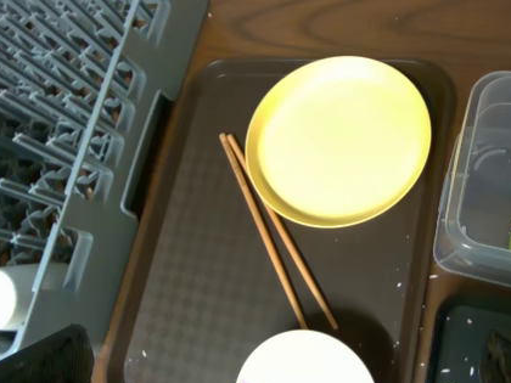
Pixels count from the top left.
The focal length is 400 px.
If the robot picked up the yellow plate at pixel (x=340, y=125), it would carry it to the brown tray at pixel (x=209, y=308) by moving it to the left in the frame.
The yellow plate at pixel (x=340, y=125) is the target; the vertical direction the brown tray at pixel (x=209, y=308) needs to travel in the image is up.
